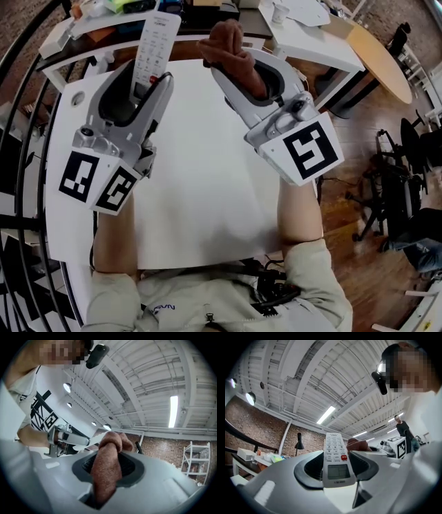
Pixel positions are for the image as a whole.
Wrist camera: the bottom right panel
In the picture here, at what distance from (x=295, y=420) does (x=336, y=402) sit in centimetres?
234.1

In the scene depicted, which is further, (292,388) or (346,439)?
(346,439)

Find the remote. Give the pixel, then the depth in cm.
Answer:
[336, 460], 8.0 cm

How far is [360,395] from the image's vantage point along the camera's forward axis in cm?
166.2

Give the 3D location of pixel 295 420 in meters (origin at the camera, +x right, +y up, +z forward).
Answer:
(-2.116, 0.286, 2.410)

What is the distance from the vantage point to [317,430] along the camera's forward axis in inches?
120.50

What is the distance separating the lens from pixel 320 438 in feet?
9.874

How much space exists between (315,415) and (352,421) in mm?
2225

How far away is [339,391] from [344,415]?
1.352 metres

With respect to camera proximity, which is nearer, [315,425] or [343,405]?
[343,405]

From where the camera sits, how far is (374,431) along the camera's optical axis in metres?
4.200

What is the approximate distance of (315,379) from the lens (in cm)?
129.1

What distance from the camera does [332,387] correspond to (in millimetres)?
1575

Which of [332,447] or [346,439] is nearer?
[332,447]

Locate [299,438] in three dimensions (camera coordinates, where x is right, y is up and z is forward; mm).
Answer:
(-424, -149, 536)

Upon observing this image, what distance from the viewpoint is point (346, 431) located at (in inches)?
149.53

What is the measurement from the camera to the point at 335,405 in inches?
87.40

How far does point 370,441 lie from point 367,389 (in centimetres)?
554.3
